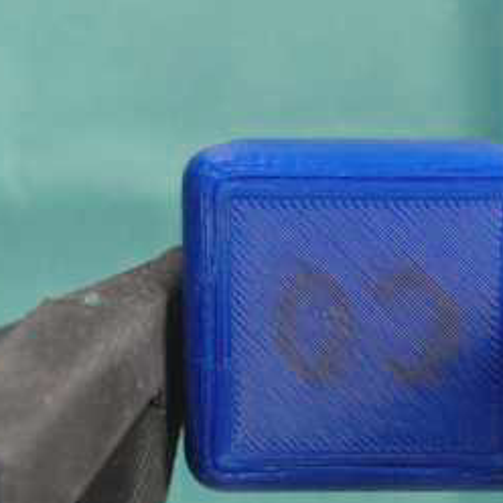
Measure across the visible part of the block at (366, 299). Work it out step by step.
Physical span ~ 4.0 cm
Endpoints: (366, 142), (366, 489)
Apparent span = 489 - 142 = 347 px
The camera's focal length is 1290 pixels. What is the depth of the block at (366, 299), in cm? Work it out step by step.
Depth = focal length * physical span / apparent span = 1290 * 4.0 / 347 = 14.9 cm
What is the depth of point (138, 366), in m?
0.137
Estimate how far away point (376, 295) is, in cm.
14.6
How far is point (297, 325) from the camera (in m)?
0.146
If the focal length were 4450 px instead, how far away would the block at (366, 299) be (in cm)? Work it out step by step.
Depth = focal length * physical span / apparent span = 4450 * 4.0 / 347 = 51.3 cm
